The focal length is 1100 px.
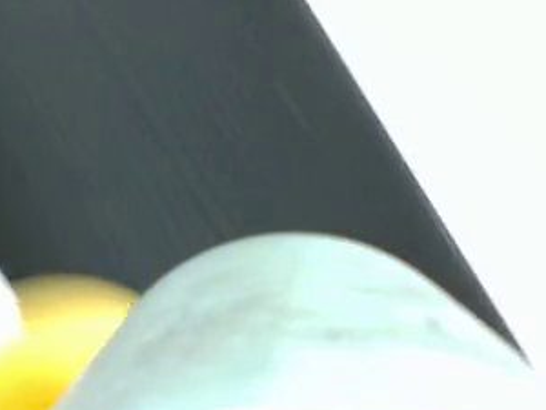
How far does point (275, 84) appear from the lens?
1.410 feet

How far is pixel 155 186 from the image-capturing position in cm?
39.6

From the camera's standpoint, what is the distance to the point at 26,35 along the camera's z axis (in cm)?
41.5

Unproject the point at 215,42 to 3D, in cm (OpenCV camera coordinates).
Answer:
(-2.2, -6.3, 43.3)

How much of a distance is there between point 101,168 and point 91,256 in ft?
0.12

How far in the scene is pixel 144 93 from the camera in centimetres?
41.5

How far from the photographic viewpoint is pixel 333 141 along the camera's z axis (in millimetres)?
423

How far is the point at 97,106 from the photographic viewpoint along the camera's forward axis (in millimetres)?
407

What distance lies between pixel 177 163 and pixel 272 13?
8.1 centimetres

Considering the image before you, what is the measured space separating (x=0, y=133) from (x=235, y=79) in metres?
0.09

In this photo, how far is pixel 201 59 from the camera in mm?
428

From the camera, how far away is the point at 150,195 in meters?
0.39

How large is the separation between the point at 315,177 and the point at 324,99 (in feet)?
0.12

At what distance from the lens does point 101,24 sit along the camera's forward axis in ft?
1.40

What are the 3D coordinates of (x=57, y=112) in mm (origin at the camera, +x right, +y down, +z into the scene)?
(-79, -34, 401)

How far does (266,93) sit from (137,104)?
0.05m

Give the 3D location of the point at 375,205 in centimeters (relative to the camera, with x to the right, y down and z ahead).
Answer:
(3.8, 0.0, 41.2)
